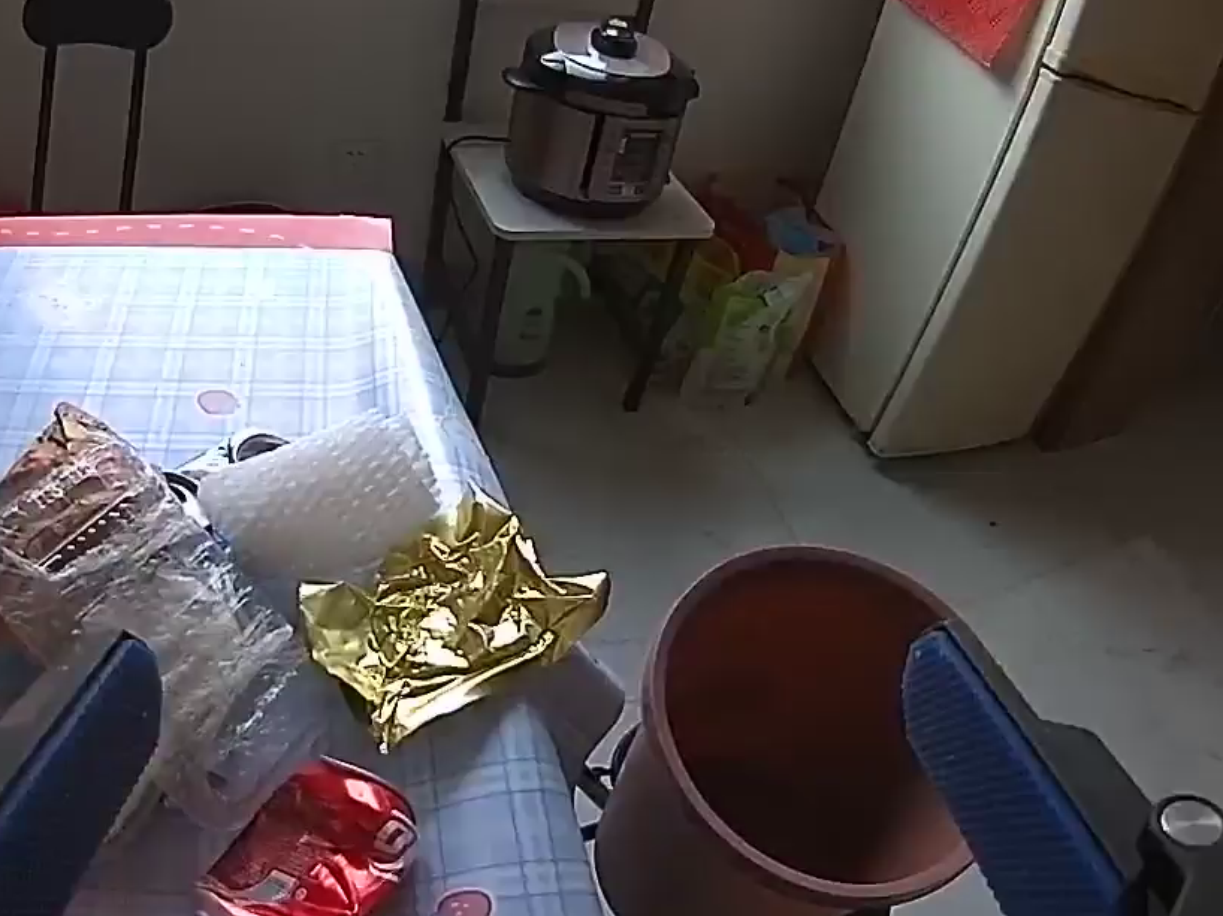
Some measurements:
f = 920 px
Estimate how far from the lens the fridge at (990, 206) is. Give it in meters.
1.40 m or so.
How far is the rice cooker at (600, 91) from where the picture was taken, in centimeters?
Somewhere near 131 cm.
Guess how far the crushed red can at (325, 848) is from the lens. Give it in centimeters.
About 35 cm.
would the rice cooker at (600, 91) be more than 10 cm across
yep
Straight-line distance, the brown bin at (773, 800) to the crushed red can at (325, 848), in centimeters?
Looks like 49 cm.
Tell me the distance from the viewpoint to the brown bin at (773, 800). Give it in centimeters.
71 cm.
